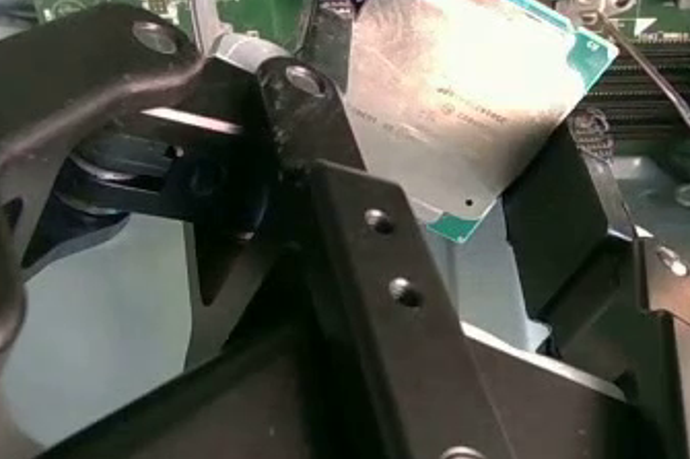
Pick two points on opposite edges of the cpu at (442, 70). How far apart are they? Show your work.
Actual size ~ 4.2 cm
Endpoints: (359, 2), (539, 150)
Size in pixels = sqrt((539 - 359)**2 + (150 - 2)**2) = 233 px
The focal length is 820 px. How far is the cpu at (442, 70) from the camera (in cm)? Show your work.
Distance = focal length * actual size / size in pixels = 820 * 4.2 / 233 = 14.8 cm
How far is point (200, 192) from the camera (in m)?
0.114
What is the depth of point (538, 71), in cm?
14.3
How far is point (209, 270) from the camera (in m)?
0.113
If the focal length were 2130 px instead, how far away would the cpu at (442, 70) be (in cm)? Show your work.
Distance = focal length * actual size / size in pixels = 2130 * 4.2 / 233 = 38.4 cm
